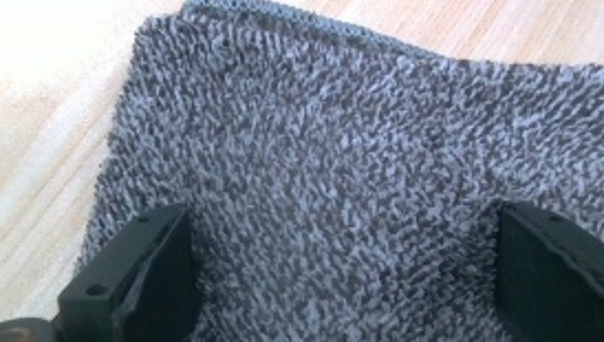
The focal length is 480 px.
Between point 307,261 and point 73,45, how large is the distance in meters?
0.102

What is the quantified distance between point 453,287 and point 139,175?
6.4 cm

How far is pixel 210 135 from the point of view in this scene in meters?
0.096

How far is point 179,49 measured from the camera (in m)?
0.103

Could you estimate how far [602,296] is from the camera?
0.063 metres

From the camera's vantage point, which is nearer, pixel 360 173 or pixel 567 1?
pixel 360 173

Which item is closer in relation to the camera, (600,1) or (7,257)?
(7,257)

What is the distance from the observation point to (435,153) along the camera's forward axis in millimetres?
97

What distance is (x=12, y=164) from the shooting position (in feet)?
0.409

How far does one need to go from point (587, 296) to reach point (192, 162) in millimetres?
70

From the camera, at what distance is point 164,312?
74 mm

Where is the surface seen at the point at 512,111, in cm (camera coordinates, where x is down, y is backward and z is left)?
(-1.3, -10.5, -4.6)

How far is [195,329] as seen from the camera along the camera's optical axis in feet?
0.277

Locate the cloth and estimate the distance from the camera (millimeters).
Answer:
[360, 107], 100 millimeters

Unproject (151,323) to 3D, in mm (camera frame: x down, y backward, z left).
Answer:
(23, -70, 23)

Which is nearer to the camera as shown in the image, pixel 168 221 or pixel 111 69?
pixel 168 221

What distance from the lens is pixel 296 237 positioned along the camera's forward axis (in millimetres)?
89

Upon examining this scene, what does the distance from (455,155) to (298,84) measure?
0.035 metres
